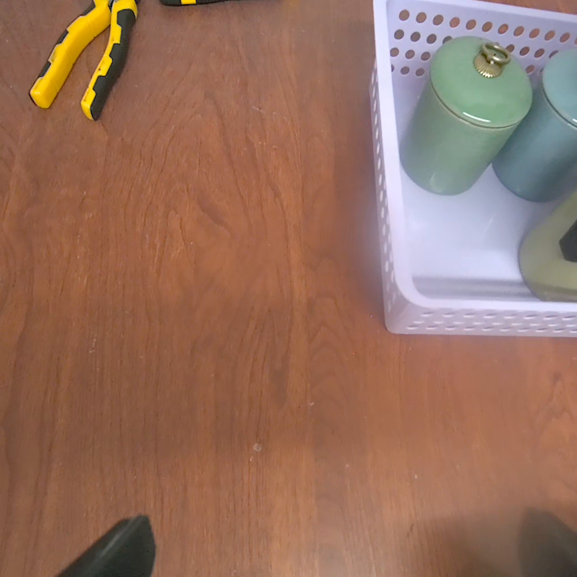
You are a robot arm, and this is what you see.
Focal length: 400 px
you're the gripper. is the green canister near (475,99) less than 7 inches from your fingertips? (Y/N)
N.
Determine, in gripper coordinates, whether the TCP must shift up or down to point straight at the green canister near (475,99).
Up.
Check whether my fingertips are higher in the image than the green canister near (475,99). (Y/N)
N.
